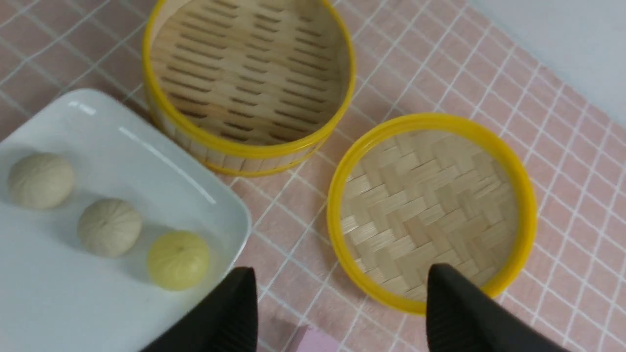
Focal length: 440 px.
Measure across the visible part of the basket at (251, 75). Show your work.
Real size ~ 21.3 cm
Edges: (145, 88), (353, 88)
Size in the image = 353 - 145 = 208 px
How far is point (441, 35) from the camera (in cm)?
63.8
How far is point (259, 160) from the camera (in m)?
0.448
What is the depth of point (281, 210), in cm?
48.9
